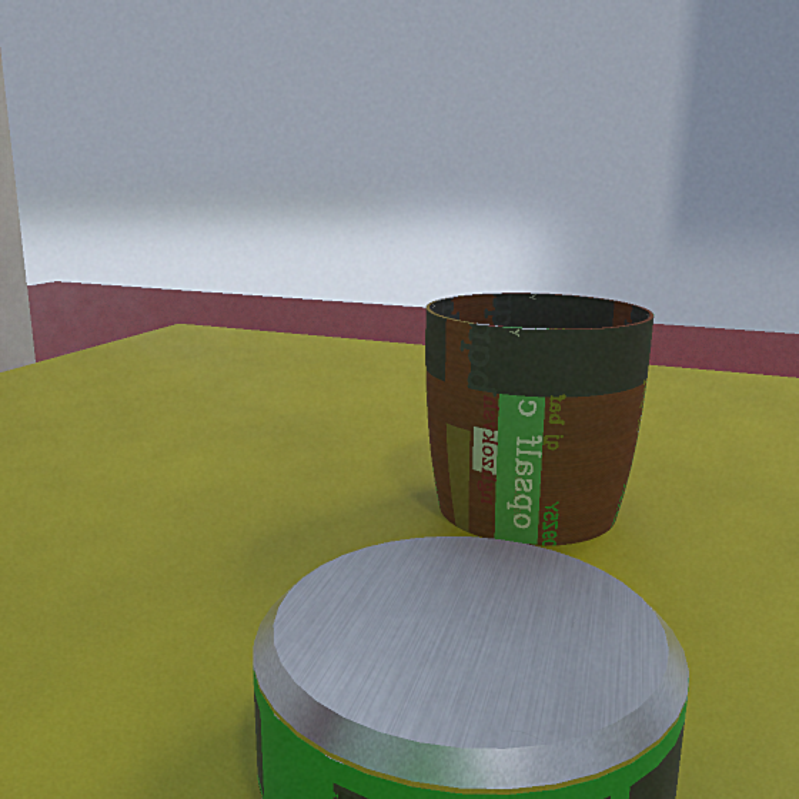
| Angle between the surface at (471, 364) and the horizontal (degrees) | 89 |
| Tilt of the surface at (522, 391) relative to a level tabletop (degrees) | 89 |
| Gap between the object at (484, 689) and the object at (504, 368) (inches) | 2.5 |
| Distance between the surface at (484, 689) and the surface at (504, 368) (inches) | 5.1 |
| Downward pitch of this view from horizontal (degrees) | 16 |
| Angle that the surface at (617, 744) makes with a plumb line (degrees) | 45 |
